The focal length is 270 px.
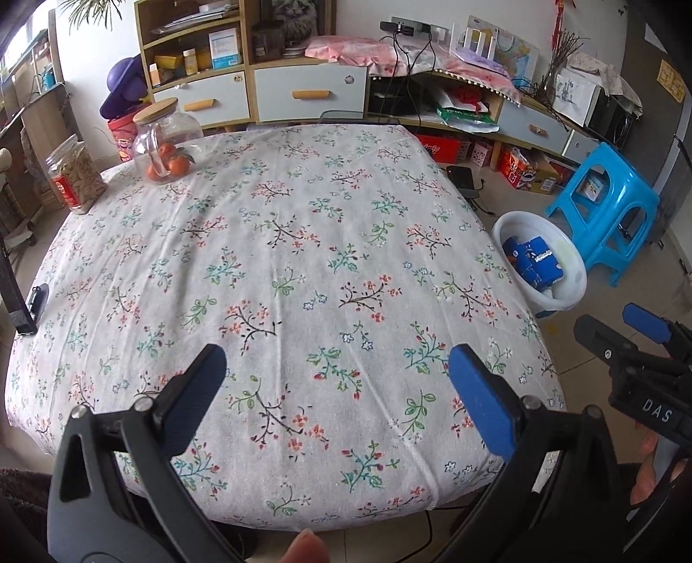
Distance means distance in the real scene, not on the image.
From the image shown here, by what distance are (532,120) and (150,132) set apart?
1.299m

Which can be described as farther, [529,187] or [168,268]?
[529,187]

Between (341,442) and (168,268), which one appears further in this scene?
(168,268)

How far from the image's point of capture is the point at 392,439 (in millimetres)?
171

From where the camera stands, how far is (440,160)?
102.7 centimetres

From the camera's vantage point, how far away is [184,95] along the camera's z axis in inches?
26.08

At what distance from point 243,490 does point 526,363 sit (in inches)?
10.78

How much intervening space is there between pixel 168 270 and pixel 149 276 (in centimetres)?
2.6

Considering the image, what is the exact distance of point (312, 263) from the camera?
276 millimetres

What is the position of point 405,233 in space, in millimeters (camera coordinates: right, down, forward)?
(82, -46, 307)

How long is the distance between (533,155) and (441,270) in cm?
122.3

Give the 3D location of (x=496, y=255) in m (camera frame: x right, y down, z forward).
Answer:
(0.202, -0.021, 0.292)

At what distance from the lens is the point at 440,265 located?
277 millimetres

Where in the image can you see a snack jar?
(76, 180)

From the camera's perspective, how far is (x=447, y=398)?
0.189 meters

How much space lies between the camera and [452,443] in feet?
0.537

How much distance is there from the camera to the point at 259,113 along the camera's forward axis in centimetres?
77.7

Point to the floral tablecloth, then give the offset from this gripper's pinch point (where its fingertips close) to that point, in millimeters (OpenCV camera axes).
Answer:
(281,260), offset (-57, -47, 146)
